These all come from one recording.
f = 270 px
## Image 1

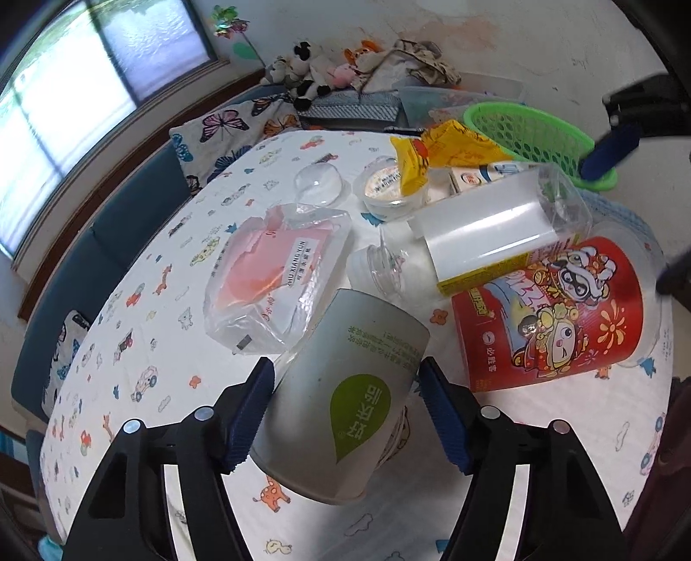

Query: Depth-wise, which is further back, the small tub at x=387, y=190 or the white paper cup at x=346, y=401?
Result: small tub
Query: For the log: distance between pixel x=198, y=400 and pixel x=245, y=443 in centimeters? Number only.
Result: 14.8
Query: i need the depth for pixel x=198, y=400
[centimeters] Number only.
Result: 18.7
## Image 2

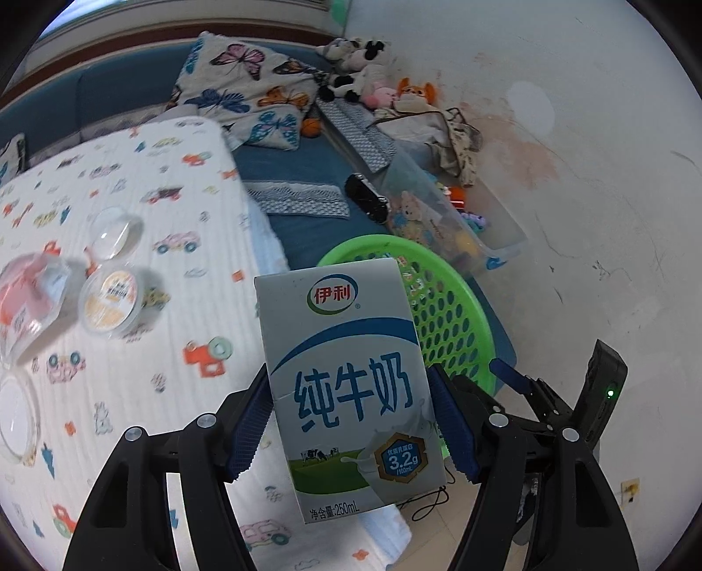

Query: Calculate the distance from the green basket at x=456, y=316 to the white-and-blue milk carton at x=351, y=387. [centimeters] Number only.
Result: 31.9
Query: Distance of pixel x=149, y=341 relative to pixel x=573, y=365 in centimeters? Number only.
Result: 102.6
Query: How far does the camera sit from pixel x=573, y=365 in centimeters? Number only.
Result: 64.0
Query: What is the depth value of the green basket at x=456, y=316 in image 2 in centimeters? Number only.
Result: 37.6
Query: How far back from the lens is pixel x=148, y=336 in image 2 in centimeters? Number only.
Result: 18.4
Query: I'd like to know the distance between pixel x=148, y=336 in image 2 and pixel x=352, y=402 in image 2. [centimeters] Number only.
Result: 19.6
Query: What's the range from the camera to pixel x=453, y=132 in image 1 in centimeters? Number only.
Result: 15.5
